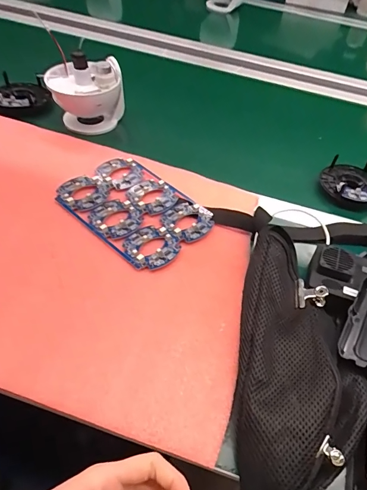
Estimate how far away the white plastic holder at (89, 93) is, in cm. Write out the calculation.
Edge pixels: (82, 52), (82, 134)
True span ≈ 14.3 cm
Apparent span = 134 − 52 = 82 px
Focal length ≈ 350 px
Distance from the camera = focal length × true span / apparent span = 350 × 14.3 / 82 = 61.0 cm
